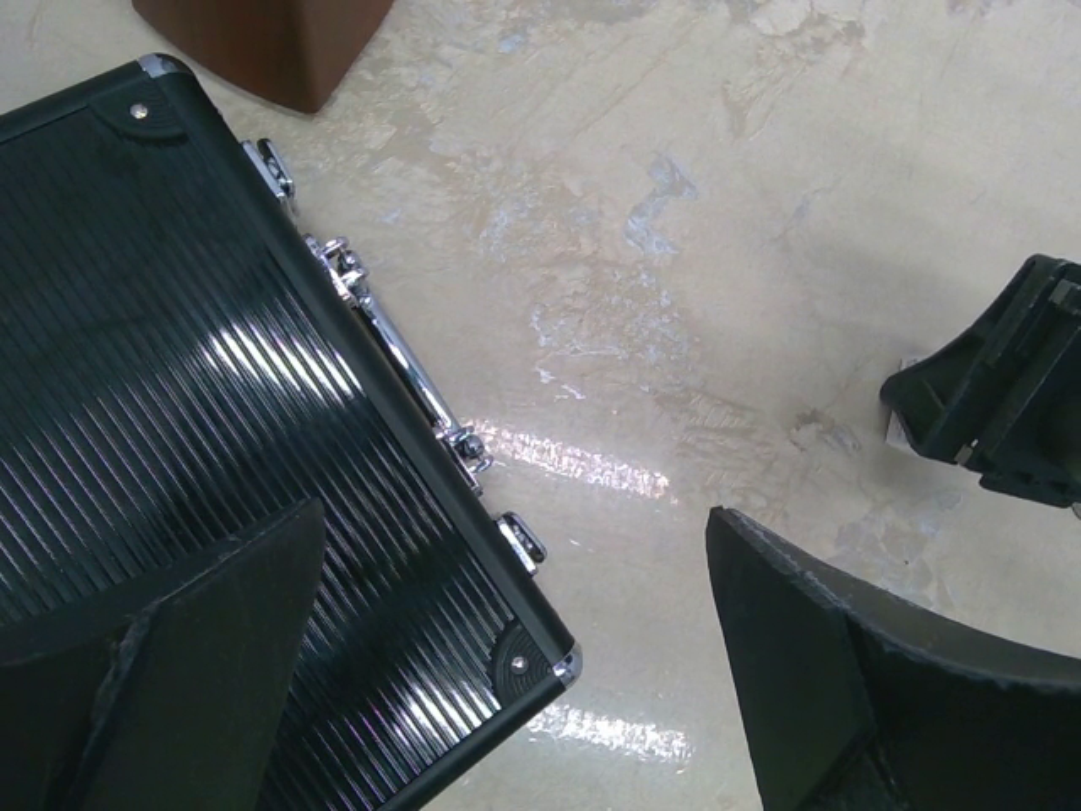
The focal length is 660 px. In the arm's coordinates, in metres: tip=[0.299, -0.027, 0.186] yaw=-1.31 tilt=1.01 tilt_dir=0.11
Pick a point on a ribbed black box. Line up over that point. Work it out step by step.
Ribbed black box: at (171, 374)
Where the gripper would land: (463, 515)
Gap right in the image ≈ -0.106 m
Gap up in the image ≈ 0.050 m
Image right, in the arm's axes = (cos(yaw), sin(yaw)) = (cos(-1.31), sin(-1.31)) = (0.258, -0.966)
Image up, in the arm's axes = (-sin(yaw), cos(yaw)) = (0.966, 0.258)
Move = gap right × image right + gap up × image up = -0.106 × (0.258, -0.966) + 0.050 × (0.966, 0.258) = (0.021, 0.115) m
Goal = tip + move = (0.299, -0.027) + (0.021, 0.115) = (0.320, 0.088) m
Length of the move = √(0.021² + 0.115²) = 0.117 m
Already lined up (within 0.02 m)? 0.117 ≥ 0.02, so no
